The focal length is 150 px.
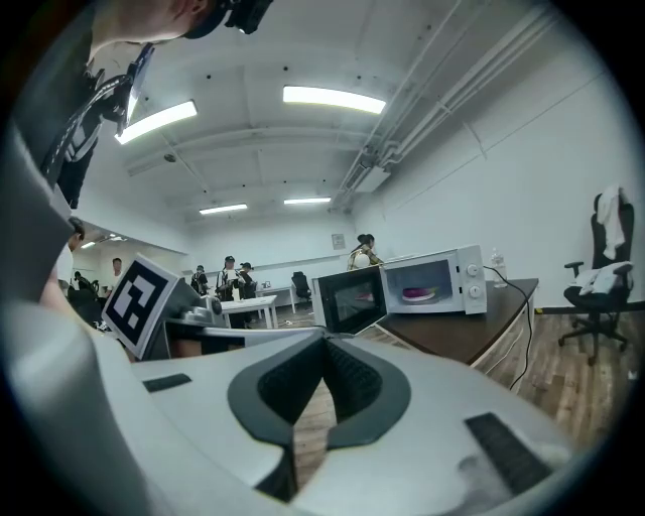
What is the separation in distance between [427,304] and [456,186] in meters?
2.443

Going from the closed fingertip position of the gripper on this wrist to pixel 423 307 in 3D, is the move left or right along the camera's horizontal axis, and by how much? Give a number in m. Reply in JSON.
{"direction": "right", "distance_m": 0.419}

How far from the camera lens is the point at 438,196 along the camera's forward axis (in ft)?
7.096

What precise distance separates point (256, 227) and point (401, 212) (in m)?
4.132

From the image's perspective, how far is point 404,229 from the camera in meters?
3.125

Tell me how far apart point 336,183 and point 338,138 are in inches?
64.08

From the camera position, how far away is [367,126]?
2308 millimetres

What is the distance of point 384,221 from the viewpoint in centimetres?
374.9

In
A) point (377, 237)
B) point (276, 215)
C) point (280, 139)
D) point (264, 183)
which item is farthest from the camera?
point (276, 215)

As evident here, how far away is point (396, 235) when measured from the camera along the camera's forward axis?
3.397 meters

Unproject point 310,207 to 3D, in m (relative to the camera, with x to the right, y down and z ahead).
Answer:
(-0.404, -1.554, 4.844)

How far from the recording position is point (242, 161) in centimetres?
269.9

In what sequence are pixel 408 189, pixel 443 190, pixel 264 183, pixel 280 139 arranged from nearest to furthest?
pixel 443 190 → pixel 280 139 → pixel 408 189 → pixel 264 183

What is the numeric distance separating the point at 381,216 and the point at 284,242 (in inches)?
116.75

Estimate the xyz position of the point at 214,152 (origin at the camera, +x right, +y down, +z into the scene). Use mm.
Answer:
(-1957, -1832, 2084)

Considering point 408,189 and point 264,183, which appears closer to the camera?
point 408,189

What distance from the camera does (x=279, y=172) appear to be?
130.21 inches

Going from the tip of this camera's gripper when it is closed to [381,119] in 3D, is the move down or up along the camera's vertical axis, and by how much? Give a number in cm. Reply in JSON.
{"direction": "up", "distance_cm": 203.6}

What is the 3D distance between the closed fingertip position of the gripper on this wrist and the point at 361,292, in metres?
0.506

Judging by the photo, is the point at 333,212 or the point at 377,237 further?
the point at 333,212

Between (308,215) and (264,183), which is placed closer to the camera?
(264,183)

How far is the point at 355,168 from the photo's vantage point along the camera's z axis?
2991 mm

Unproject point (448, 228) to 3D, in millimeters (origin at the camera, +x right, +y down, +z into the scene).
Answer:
(2096, -440, 2105)

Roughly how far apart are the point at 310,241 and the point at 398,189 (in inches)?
116.39

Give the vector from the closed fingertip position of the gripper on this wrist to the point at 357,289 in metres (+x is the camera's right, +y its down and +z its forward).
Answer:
(0.136, 0.081, 0.459)

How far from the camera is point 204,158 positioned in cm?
212.1

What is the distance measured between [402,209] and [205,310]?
3.662m
